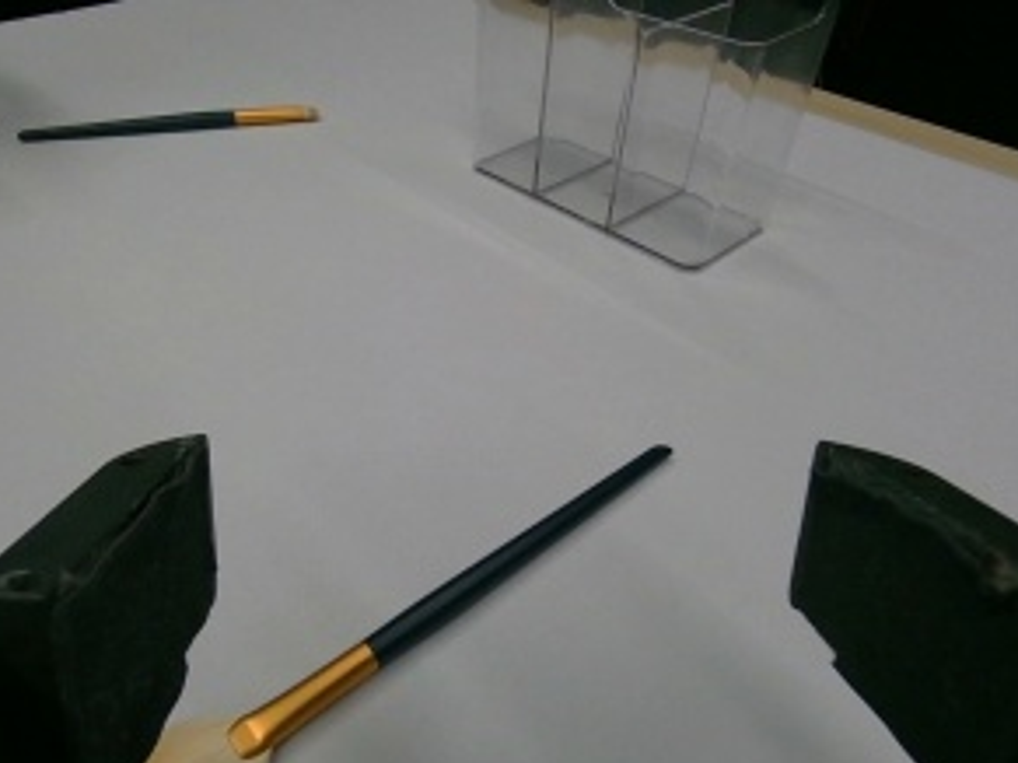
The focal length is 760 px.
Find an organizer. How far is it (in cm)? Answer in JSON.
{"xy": [638, 92], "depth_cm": 27.5}
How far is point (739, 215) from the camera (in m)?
0.294
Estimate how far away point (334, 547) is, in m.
0.203
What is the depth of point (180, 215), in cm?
33.2
